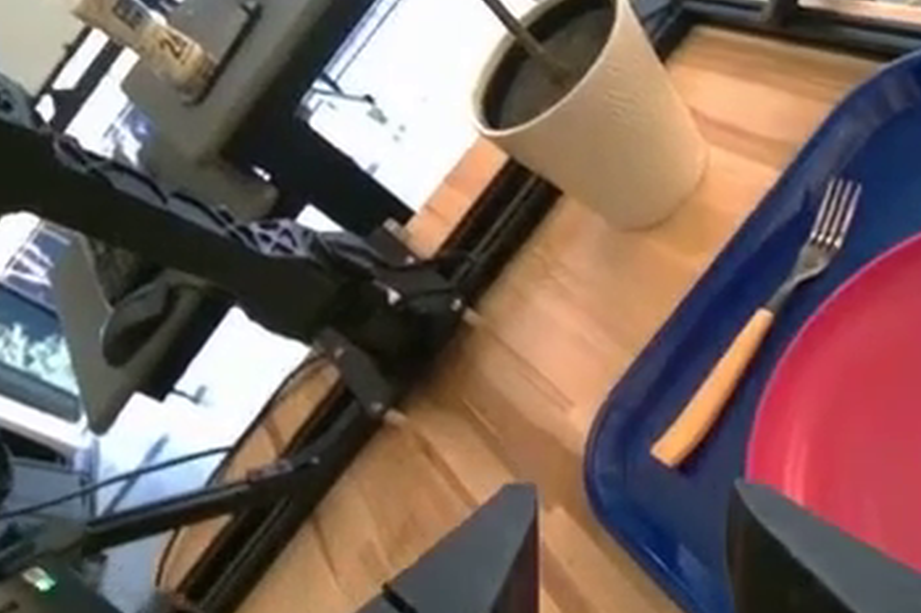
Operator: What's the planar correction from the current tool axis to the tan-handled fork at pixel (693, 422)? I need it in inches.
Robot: It's 2.6 inches right and 6.0 inches down in the gripper's frame.
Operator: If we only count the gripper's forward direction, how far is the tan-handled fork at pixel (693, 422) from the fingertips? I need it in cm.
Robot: I'd say 36.9 centimetres.
